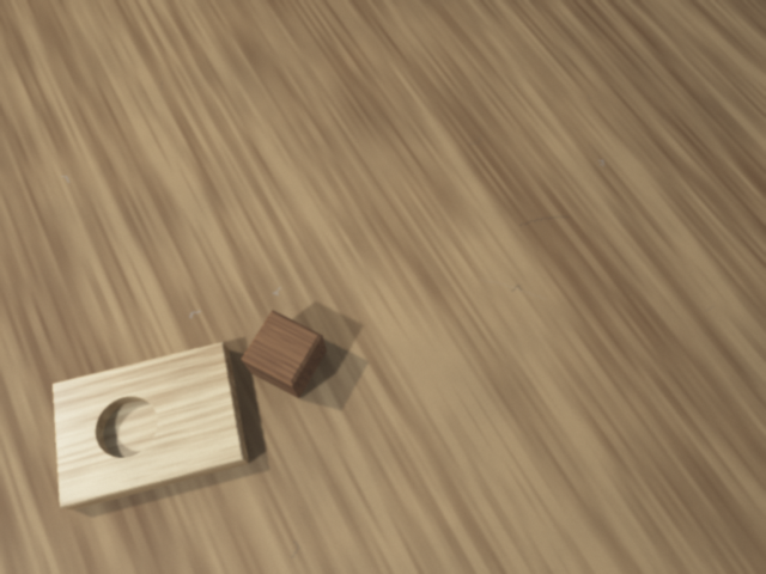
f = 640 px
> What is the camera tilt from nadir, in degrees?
23
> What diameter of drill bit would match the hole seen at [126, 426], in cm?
2.4
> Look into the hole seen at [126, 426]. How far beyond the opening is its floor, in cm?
0.8
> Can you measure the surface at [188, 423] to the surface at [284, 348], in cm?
4.8
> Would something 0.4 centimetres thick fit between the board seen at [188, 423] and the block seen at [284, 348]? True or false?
True
